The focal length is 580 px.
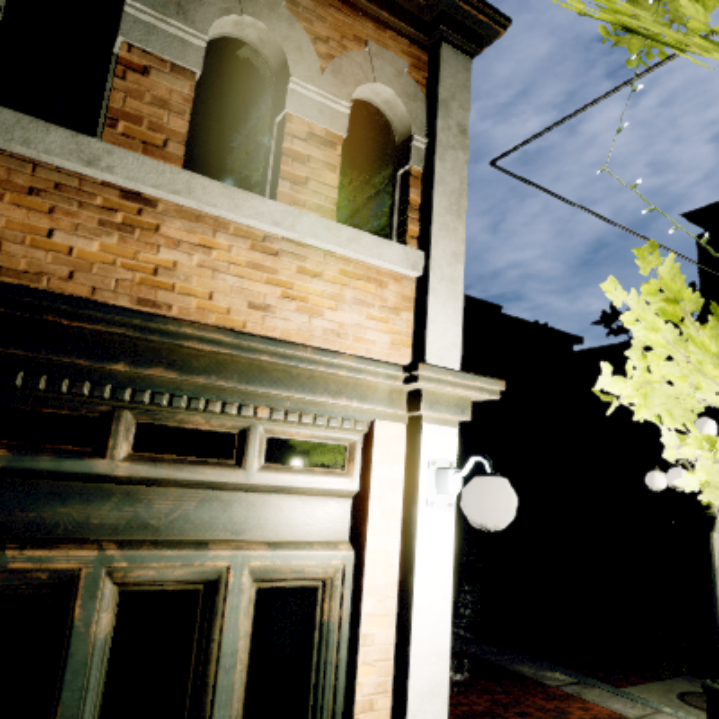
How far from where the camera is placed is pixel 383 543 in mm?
3538

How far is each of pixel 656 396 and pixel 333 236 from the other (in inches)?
79.5

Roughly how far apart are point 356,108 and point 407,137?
0.42 meters

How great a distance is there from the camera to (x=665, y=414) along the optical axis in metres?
2.72

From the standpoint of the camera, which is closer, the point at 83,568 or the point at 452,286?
the point at 83,568

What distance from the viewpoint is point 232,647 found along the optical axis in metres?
3.11

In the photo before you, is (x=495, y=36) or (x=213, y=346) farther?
(x=495, y=36)

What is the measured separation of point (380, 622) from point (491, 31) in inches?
168

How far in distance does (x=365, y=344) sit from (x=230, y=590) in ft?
5.32

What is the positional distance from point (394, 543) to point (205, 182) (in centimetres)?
240

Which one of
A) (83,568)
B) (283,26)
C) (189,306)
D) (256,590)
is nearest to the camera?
(83,568)

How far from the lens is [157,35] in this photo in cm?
319

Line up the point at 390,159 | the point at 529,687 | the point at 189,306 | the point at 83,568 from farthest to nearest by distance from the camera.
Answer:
1. the point at 529,687
2. the point at 390,159
3. the point at 189,306
4. the point at 83,568

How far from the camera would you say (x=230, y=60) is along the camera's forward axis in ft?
11.9

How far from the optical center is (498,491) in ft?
10.3

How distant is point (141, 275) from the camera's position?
2.99m

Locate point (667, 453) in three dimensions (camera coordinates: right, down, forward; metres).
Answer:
(1.48, 0.45, 2.73)

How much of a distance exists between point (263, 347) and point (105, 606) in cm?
148

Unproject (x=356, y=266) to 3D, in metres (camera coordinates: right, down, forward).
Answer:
(-0.01, -0.60, 3.72)

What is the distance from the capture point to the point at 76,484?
2886 mm

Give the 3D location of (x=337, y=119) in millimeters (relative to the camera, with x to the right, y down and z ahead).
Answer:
(-145, -1587, 3775)

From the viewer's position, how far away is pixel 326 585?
11.6 feet

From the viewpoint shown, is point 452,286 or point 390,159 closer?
point 452,286
